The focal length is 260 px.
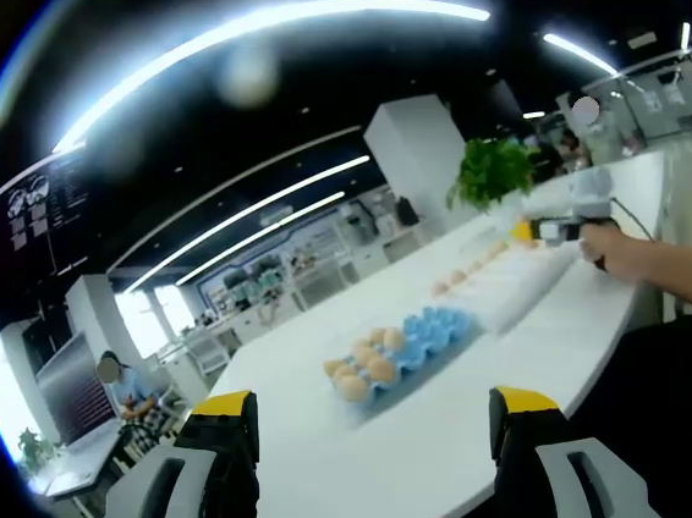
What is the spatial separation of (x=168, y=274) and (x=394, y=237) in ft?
15.611

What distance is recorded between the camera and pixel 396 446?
0.758 feet

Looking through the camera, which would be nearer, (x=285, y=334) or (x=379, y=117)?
(x=285, y=334)

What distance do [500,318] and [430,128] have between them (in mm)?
3810

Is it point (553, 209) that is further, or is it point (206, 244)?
point (206, 244)

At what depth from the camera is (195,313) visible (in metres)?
4.819

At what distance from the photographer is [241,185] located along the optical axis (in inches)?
161.70

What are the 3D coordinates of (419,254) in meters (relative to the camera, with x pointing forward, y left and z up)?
(1.202, -0.350, 0.022)

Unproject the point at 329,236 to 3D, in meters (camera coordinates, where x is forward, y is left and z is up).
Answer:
(5.219, 0.333, 0.454)

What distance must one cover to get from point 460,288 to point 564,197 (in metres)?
0.842

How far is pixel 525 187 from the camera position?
74.9 centimetres

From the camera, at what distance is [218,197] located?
3.990 meters

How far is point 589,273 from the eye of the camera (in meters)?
0.297

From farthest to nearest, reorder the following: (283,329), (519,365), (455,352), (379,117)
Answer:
(379,117), (283,329), (455,352), (519,365)

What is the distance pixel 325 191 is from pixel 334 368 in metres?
5.018

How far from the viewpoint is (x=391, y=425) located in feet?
0.886

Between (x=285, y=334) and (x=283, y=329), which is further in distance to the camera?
(x=283, y=329)

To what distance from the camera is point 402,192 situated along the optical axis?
402.8cm

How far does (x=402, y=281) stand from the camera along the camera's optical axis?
0.912m

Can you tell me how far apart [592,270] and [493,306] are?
0.692 ft

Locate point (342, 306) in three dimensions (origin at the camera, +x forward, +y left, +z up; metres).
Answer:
(0.999, 0.013, -0.182)

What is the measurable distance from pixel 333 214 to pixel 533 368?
510.5 cm

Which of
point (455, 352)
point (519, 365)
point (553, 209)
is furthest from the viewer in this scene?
point (553, 209)
